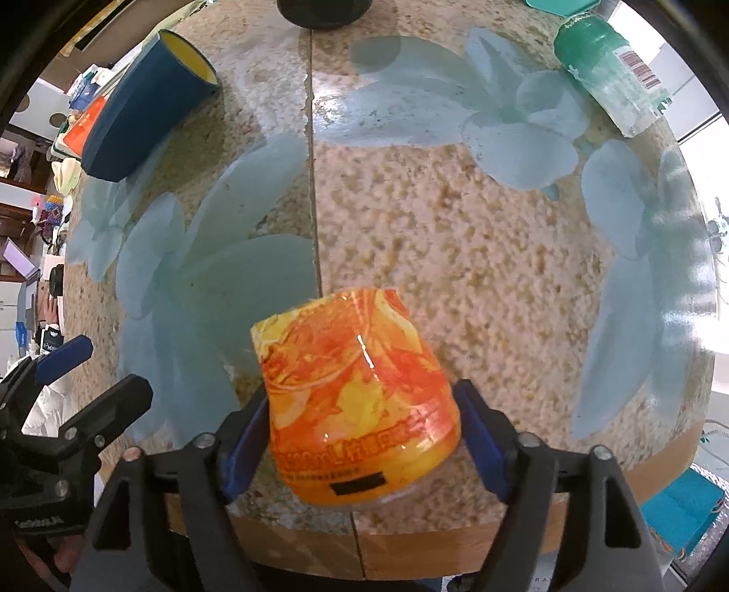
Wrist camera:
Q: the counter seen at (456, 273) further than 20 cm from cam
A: No
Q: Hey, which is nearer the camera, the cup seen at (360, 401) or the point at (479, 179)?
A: The cup seen at (360, 401)
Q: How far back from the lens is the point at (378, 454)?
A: 6.4 cm
